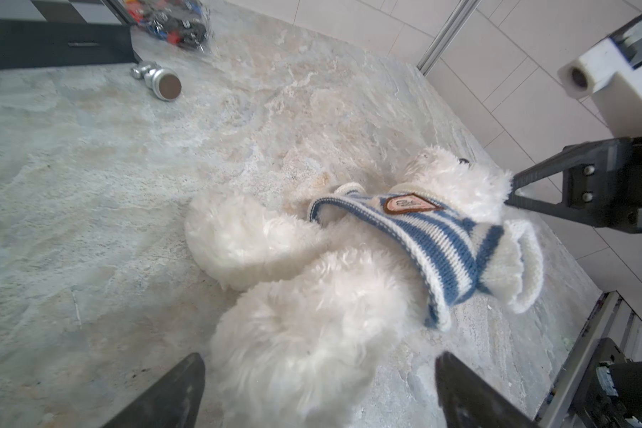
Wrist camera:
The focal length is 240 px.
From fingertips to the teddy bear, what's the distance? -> Approximately 47 mm.
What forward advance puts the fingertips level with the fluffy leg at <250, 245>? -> Approximately 79 mm.
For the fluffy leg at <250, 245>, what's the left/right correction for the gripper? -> Left by 44 mm.
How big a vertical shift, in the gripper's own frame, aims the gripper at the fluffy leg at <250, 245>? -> Up by 5 mm.
